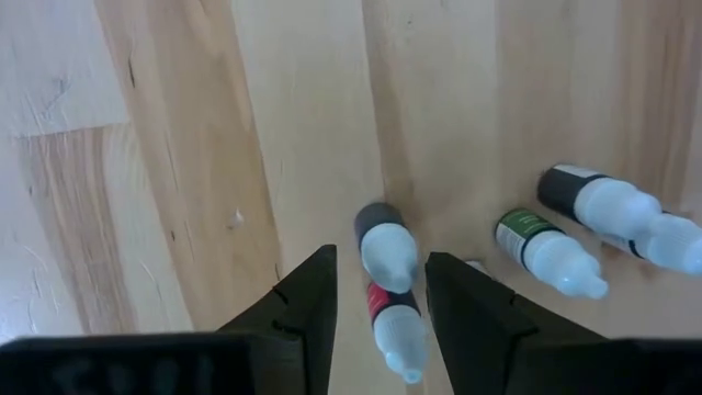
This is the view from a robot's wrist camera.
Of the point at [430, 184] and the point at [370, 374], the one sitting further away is the point at [370, 374].
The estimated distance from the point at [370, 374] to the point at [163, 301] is 0.094 m.
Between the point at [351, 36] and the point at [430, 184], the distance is 0.061 m.
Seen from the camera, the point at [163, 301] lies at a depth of 0.143 m.
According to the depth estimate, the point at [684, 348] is 0.037 m from the camera.
